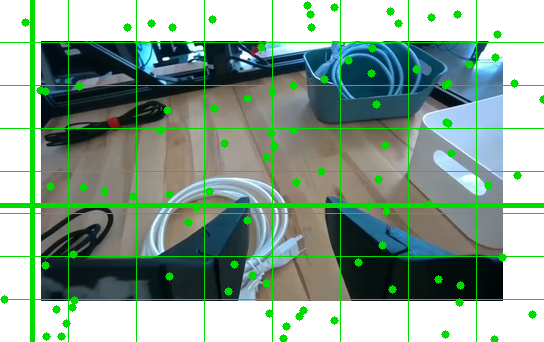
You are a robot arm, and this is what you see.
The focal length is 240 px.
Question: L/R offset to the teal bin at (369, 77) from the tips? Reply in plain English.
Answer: To be in line with the teal bin at (369, 77), the fingertips should slide 186 mm right.

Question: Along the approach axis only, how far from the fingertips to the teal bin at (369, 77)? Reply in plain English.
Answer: Moving straight along its axis, the tool tip reaches the level of the teal bin at (369, 77) after 402 mm.

